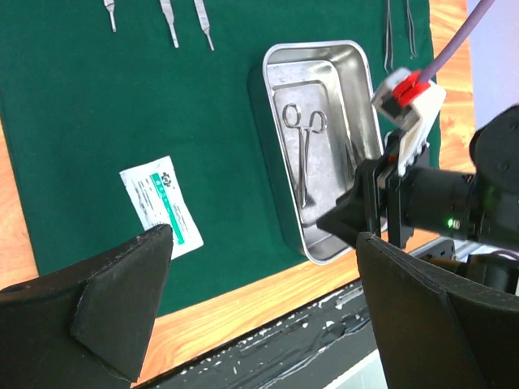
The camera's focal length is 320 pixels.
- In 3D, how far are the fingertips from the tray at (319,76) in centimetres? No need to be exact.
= 32
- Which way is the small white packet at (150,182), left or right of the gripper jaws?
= left
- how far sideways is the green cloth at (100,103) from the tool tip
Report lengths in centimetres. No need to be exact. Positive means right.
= -14
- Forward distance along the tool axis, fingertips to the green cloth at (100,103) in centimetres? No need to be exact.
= 15
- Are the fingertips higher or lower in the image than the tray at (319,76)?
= lower
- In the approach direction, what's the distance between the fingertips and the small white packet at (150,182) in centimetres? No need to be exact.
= 11
